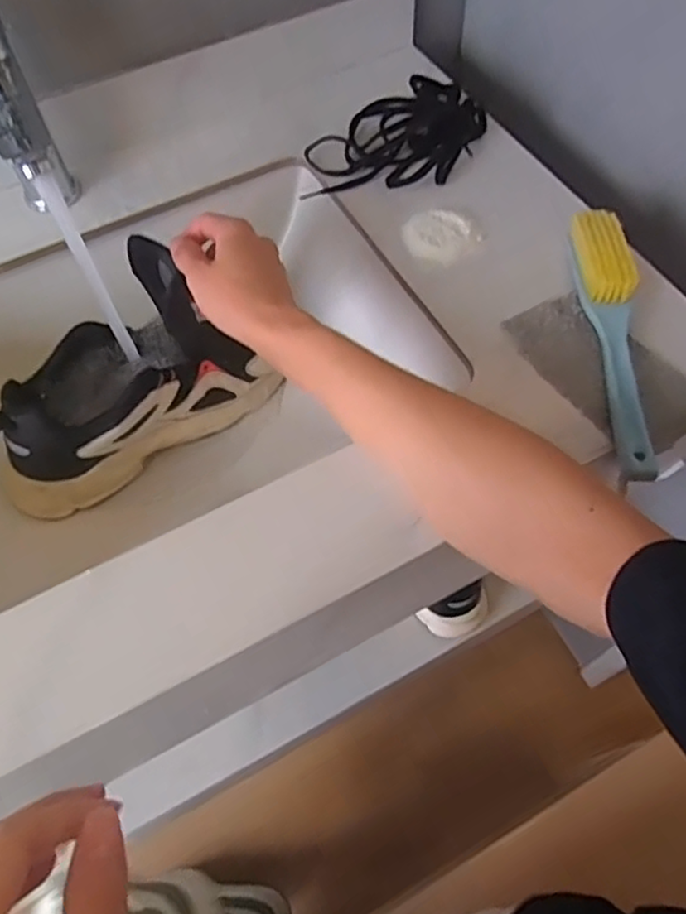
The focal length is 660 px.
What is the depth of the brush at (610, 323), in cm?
48.4
